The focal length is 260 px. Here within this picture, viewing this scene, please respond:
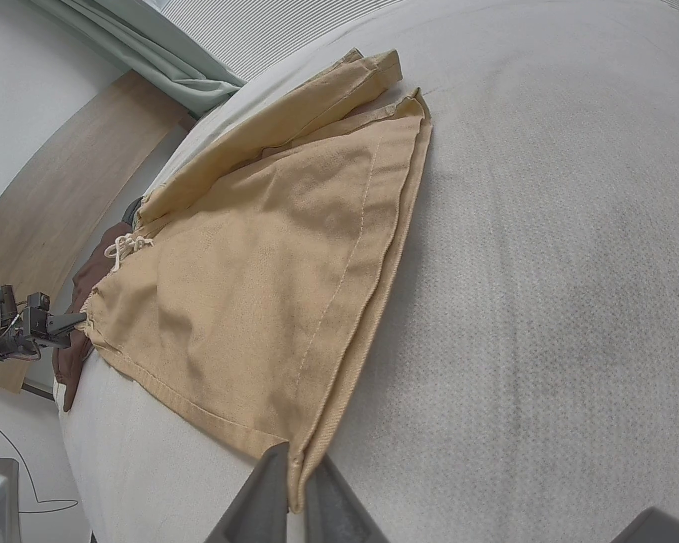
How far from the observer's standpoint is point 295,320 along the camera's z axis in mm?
119

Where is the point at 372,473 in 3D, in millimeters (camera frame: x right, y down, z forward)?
(14, 68, 74)

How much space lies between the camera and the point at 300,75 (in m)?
0.468

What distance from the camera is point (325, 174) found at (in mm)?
158

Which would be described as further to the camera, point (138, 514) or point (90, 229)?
point (90, 229)

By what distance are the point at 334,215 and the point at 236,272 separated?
0.077 metres

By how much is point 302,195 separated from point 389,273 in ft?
0.280

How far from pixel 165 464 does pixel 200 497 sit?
0.149ft

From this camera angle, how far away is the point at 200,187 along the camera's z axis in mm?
266

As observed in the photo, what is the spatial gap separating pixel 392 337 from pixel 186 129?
58.94 inches

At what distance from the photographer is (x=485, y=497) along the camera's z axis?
0.055 m

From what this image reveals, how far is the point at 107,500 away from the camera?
0.381 feet

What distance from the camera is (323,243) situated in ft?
0.453

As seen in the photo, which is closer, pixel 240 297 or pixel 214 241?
pixel 240 297

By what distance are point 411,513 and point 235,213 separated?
228 mm

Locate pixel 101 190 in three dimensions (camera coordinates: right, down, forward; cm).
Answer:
(-91.1, -36.2, 74.6)

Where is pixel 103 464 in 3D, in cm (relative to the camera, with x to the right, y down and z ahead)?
(-23.2, 18.9, 14.4)

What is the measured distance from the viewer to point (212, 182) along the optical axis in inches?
10.27

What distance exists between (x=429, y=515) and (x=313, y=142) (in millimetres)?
234

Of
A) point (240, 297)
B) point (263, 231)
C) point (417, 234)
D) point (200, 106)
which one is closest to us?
point (417, 234)

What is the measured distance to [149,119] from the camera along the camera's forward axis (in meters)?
0.946

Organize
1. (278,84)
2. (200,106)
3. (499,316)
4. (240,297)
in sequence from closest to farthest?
1. (499,316)
2. (240,297)
3. (278,84)
4. (200,106)

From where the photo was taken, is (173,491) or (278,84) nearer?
(173,491)
